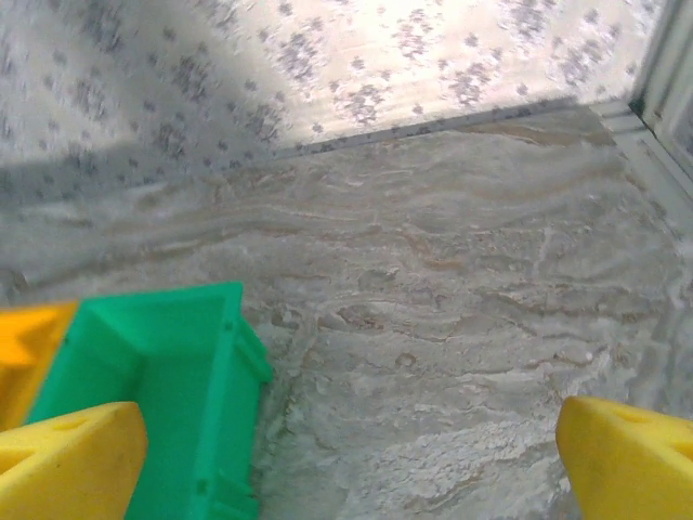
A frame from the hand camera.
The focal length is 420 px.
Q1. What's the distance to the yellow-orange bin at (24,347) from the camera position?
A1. around 32.6 centimetres

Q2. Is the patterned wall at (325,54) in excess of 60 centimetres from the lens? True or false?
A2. false

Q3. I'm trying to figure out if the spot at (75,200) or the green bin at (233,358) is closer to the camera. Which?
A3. the green bin at (233,358)

